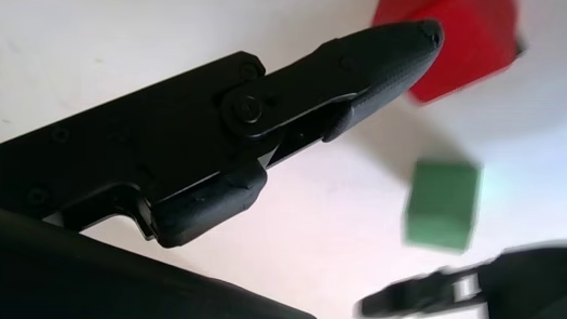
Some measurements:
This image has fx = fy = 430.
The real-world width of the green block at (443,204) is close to 1.8 inches.
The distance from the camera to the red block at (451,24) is 6.8 inches.
